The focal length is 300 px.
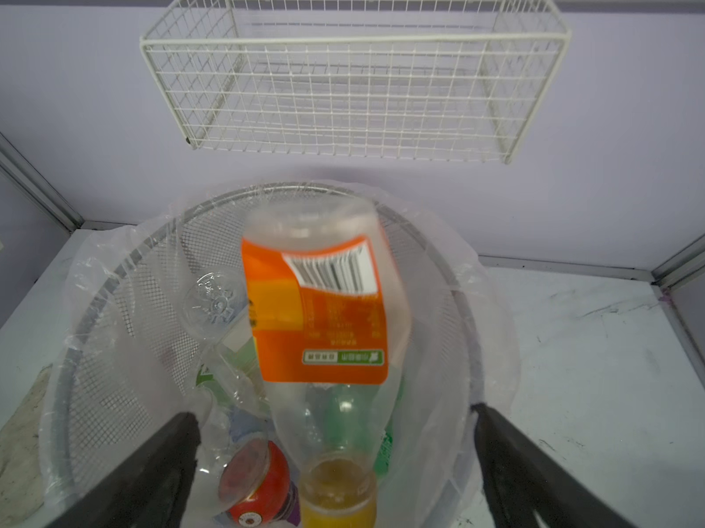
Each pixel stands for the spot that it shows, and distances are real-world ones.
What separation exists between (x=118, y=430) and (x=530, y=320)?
0.549 metres

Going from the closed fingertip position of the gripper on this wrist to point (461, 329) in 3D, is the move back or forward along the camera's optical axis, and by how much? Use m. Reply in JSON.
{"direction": "forward", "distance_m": 0.102}

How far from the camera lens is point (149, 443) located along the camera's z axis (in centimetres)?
7.6

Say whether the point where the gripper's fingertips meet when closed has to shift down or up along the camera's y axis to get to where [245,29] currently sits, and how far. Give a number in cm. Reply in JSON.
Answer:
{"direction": "up", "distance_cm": 28.9}

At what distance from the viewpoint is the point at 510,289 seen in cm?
54.1

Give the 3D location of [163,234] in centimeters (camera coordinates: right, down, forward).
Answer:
(-15.4, -2.3, 23.0)

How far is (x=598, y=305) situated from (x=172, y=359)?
2.077 feet

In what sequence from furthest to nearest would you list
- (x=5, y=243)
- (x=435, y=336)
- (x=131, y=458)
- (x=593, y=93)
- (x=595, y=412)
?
(x=5, y=243) > (x=595, y=412) > (x=593, y=93) > (x=435, y=336) > (x=131, y=458)

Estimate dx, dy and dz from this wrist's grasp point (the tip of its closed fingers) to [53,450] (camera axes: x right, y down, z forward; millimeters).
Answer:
(-151, 45, 54)

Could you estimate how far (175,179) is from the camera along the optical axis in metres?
0.505

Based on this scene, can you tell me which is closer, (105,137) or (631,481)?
(631,481)

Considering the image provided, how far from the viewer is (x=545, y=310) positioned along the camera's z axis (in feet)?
1.714

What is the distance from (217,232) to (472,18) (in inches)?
12.34

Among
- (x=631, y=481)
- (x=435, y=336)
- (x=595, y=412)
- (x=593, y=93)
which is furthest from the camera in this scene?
(x=595, y=412)

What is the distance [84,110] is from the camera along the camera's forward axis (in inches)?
16.18

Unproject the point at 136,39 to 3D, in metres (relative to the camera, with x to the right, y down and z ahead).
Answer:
(-0.262, -0.255, 0.333)

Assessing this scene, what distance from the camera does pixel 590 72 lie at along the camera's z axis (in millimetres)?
339

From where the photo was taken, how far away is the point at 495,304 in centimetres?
19.8

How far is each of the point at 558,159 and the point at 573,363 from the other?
11.18 inches

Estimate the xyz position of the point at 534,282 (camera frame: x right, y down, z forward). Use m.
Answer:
(0.318, 0.030, 0.550)

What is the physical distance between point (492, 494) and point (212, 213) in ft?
0.819

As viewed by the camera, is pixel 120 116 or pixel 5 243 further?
pixel 5 243

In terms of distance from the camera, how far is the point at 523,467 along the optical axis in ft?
0.246

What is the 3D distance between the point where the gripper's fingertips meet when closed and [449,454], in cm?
10.4

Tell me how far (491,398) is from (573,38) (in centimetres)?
35.3

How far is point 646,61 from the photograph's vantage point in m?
0.328

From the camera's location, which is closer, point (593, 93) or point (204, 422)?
point (204, 422)
